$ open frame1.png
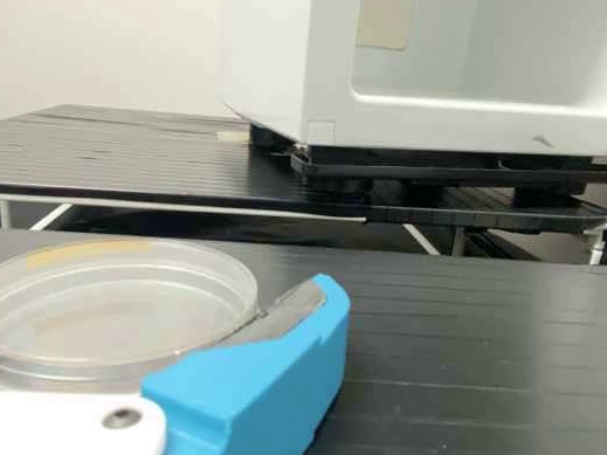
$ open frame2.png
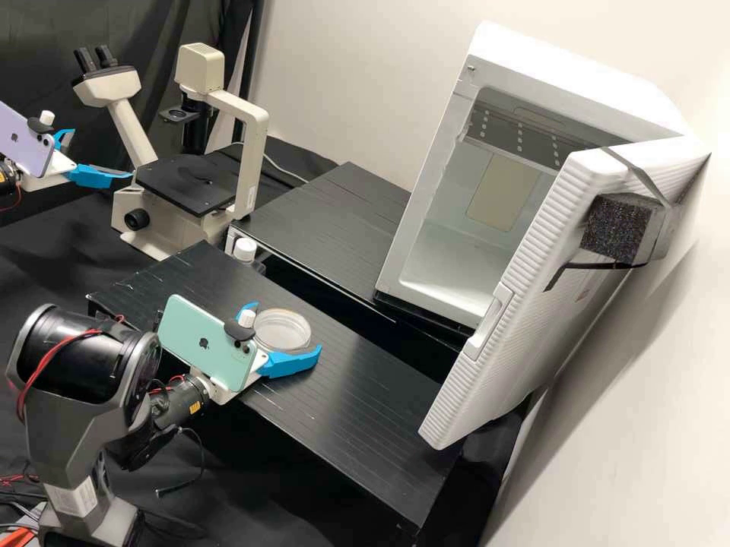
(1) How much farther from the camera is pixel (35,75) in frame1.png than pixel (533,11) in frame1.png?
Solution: Approx. 371 millimetres
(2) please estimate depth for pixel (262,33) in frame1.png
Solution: Approx. 442 millimetres
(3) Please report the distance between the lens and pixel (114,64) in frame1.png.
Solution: Approx. 945 millimetres
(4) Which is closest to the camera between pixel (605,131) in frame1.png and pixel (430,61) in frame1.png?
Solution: Pixel (605,131) in frame1.png
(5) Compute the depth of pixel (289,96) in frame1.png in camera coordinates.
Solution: Approx. 376 millimetres
